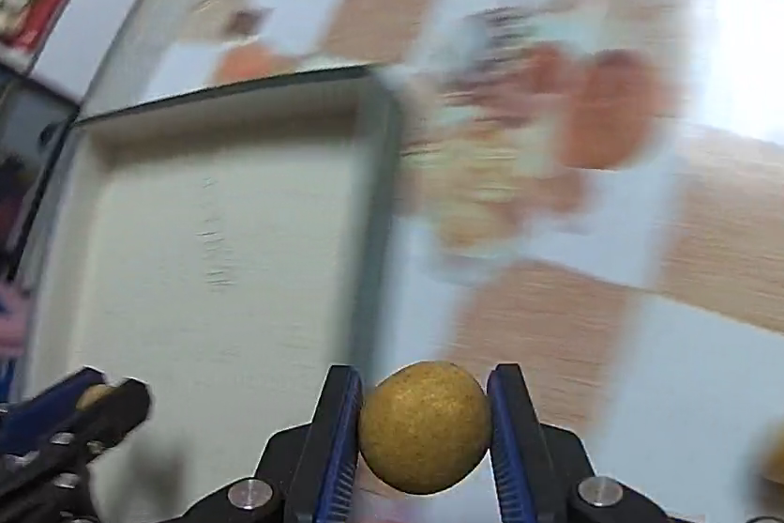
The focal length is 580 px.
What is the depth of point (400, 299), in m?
0.221
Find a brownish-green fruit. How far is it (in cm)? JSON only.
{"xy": [427, 422], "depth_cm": 10.2}
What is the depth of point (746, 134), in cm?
18.2
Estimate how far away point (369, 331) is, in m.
0.191
